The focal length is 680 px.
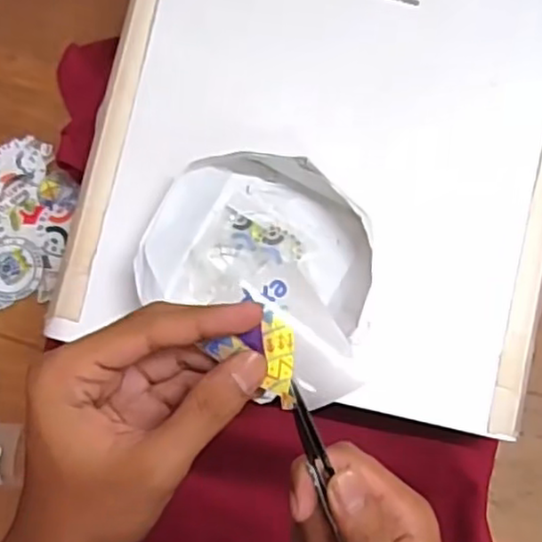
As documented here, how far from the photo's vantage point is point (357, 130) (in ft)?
2.042

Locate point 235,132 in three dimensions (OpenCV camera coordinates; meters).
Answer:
(-0.029, -0.115, 0.613)

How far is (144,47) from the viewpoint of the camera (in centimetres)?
62.0

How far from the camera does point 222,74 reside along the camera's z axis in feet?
2.038

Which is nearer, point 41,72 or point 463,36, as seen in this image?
point 463,36

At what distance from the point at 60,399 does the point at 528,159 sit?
476 millimetres

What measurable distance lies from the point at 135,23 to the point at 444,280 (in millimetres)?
344

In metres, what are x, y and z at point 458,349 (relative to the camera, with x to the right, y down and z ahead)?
(0.159, 0.067, 0.570)

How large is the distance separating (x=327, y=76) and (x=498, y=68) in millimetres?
150

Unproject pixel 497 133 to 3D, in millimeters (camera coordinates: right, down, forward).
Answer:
(199, -117, 617)

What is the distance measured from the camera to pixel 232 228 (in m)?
0.571

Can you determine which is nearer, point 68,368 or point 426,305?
point 68,368

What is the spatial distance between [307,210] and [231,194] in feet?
0.209

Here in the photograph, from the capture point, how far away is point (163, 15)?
625 mm

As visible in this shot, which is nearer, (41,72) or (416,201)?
(416,201)

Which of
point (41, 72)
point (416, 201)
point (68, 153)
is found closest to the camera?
point (416, 201)

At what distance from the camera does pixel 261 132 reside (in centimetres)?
61.7

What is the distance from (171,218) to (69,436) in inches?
11.49

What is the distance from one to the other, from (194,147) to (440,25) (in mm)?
244

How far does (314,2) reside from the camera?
0.640 m

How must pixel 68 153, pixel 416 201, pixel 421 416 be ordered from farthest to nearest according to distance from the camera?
pixel 68 153, pixel 416 201, pixel 421 416

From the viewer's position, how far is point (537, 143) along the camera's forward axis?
61.3 centimetres

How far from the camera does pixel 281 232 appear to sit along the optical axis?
0.575 m
